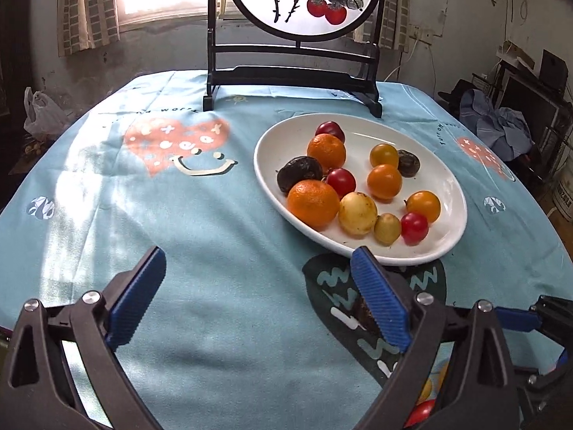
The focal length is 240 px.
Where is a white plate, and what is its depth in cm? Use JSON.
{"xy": [284, 142], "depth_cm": 30.0}
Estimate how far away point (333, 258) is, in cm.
19.3
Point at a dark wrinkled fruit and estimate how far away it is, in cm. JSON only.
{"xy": [300, 169], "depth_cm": 21.5}
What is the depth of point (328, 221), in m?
0.197
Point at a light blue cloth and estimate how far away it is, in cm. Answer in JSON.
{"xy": [238, 350], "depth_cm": 13.3}
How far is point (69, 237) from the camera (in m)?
0.181
